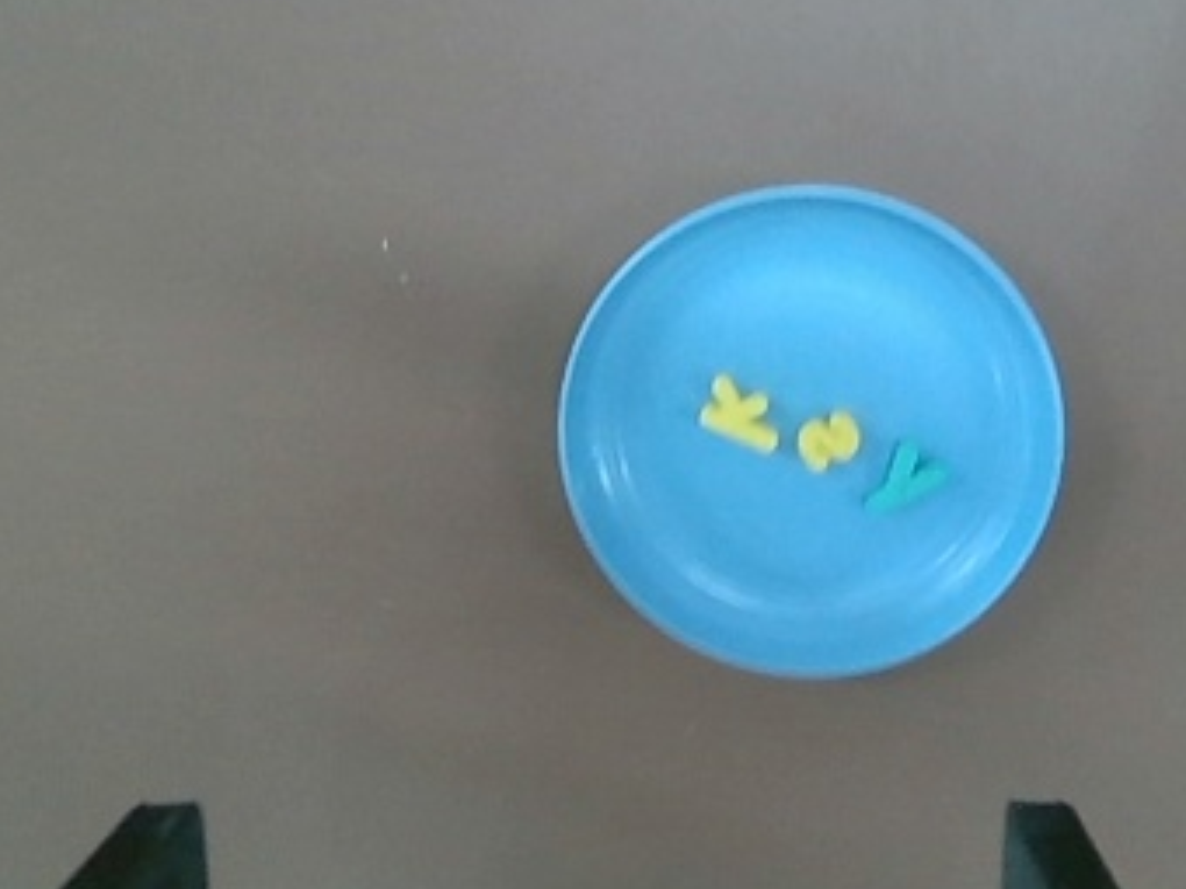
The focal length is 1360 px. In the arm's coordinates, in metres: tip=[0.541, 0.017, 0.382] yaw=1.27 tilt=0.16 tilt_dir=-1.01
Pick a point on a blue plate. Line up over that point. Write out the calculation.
Blue plate: at (817, 517)
Going straight down, the gripper lands at: (767, 276)
Offset right in the image ~ 0.020 m
Offset up in the image ~ -0.101 m
Image right, in the arm's axes = (cos(yaw), sin(yaw)) = (cos(1.27), sin(1.27)) = (0.296, 0.955)
Image up, in the arm's axes = (-sin(yaw), cos(yaw)) = (-0.955, 0.296)
Move = offset right * image right + offset up * image up = 0.020 * (0.296, 0.955) + (-0.101) * (-0.955, 0.296) = (0.102, -0.011) m
New position = tip + move = (0.541, 0.017) + (0.102, -0.011) = (0.643, 0.006) m
Length of the move = sqrt(0.102**2 + (-0.011)**2) = 0.103 m
Lined up already (within 0.02 m)? 0.103 >= 0.02, so no
